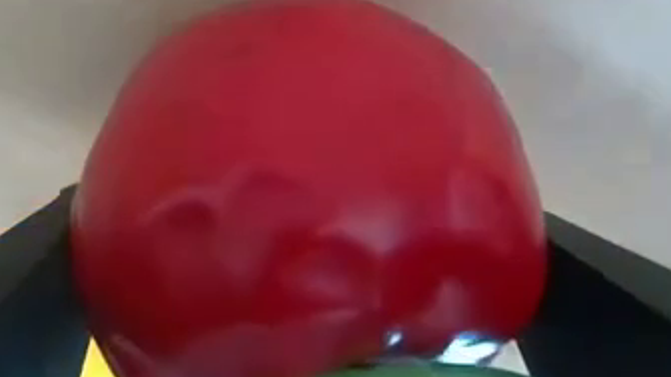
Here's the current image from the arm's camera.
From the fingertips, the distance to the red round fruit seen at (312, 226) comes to 3.9 cm.
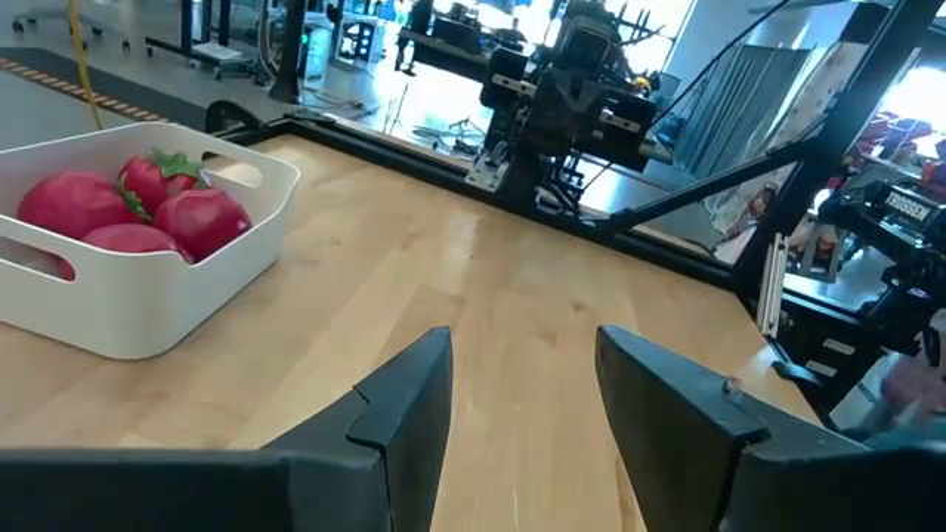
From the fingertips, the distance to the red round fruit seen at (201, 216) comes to 31.2 cm.
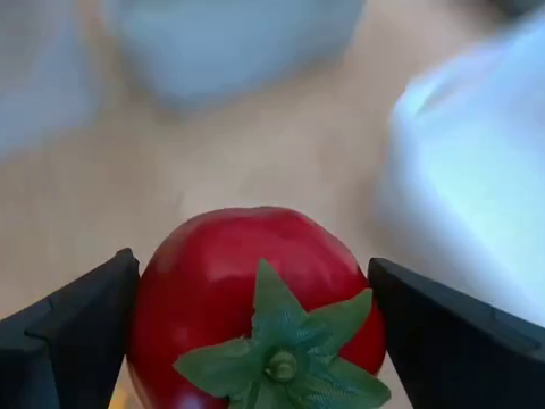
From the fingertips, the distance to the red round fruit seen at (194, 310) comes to 3.5 cm.
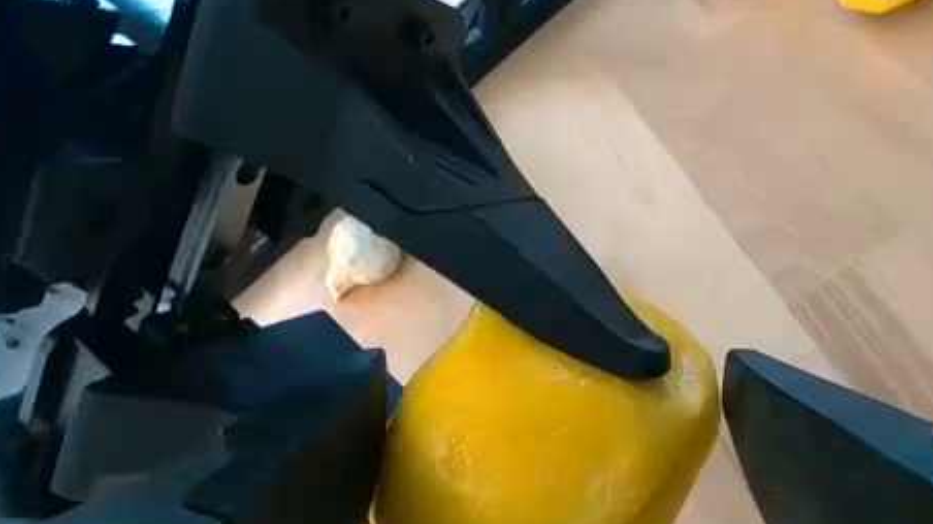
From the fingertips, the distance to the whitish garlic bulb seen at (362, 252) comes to 30.8 cm.
